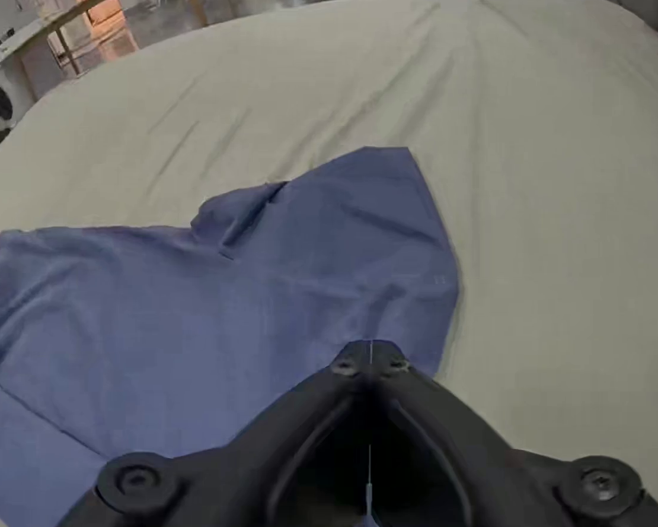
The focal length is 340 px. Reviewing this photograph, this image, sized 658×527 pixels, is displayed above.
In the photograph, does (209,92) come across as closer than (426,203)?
No

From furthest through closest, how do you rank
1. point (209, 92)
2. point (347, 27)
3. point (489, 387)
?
point (347, 27)
point (209, 92)
point (489, 387)

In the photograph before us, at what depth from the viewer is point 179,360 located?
0.227 meters

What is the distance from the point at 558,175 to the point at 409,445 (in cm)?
27.5

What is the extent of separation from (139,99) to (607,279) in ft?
2.481

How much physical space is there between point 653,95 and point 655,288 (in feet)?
1.069

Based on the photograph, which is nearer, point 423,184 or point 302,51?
point 423,184

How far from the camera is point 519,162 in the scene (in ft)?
0.857

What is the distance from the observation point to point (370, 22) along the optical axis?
1.760 feet

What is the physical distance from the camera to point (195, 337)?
0.228m

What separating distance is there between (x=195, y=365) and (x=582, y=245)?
29.3cm

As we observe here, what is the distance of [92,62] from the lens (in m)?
3.385

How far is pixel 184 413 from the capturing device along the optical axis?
0.677ft

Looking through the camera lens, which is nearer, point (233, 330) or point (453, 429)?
point (453, 429)

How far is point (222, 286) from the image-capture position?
0.253 metres

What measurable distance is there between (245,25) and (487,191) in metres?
0.800

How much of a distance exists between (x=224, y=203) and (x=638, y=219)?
1.193 ft

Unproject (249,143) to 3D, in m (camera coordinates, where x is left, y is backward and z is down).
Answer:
(0.093, -0.357, -0.131)

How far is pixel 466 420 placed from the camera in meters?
0.072

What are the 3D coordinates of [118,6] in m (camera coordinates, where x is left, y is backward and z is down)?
(4.562, -4.636, -4.837)

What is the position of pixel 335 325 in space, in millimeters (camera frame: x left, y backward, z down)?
(-3, -214, 40)

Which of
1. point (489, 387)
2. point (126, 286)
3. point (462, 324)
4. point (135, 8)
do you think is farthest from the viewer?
point (135, 8)

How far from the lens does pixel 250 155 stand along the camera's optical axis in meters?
0.343
